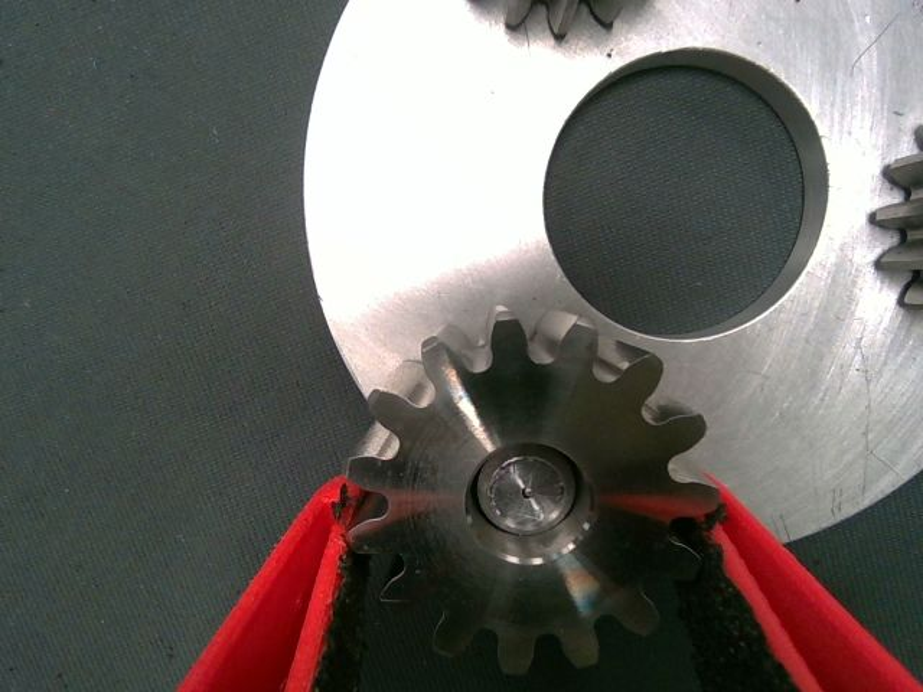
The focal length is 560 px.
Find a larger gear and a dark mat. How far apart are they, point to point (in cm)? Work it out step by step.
Larger gear: at (537, 493), depth: about 7.6 cm
Dark mat: at (146, 289), depth: about 10.9 cm
Gap across the image: about 7.9 cm
Depth gap = 10.9 - 7.6 = 3.3 cm
Distance = sqrt(gap across the image^2 + depth gap^2) = sqrt(7.9^2 + 3.3^2) = 8.6 cm
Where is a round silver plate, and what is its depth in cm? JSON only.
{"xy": [433, 189], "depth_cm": 10.0}
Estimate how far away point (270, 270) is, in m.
0.108
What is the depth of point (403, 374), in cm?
8.2
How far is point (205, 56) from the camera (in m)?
0.104
